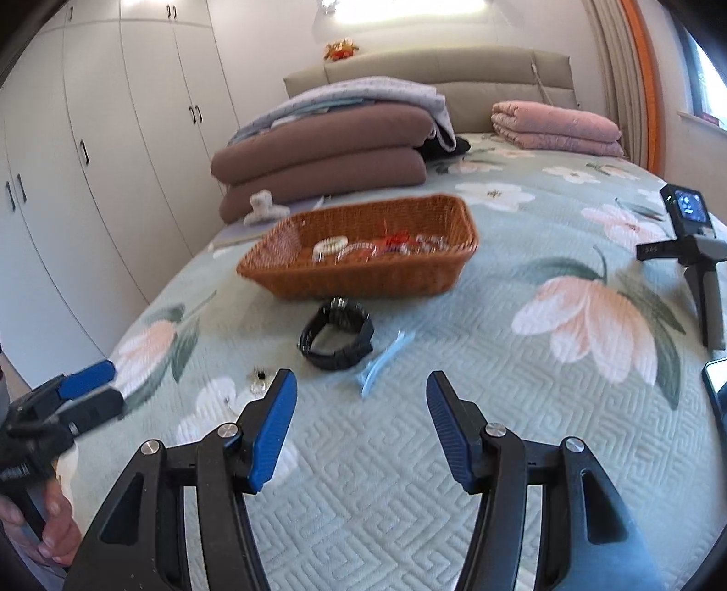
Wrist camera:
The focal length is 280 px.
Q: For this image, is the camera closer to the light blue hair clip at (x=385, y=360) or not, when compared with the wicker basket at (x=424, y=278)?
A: Yes.
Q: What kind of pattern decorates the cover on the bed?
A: Large flowers with leaves
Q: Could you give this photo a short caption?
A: Robot grippers in a bedroom
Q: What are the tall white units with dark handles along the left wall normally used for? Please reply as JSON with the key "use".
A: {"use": "storing clothes and household items"}
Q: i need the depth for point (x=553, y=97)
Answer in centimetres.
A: 113.2 centimetres.
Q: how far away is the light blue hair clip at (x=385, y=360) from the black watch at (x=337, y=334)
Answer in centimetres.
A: 6.7 centimetres.
